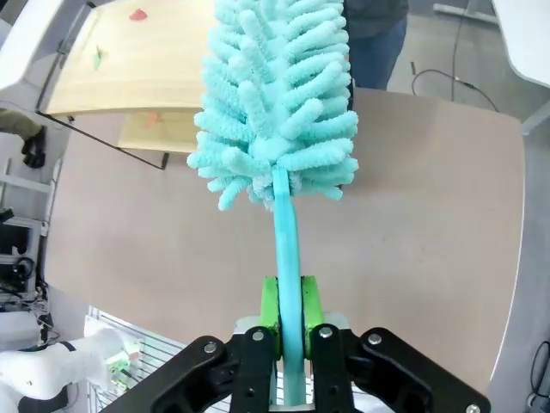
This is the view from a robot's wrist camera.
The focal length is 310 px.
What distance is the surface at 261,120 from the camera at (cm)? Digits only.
14.0

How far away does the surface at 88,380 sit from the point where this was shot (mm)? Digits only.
690

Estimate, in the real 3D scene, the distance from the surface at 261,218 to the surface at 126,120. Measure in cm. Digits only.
33.2

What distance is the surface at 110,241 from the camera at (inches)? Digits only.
27.5

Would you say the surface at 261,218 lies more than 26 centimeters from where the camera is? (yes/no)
Yes

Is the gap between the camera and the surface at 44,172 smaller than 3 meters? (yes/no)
Yes

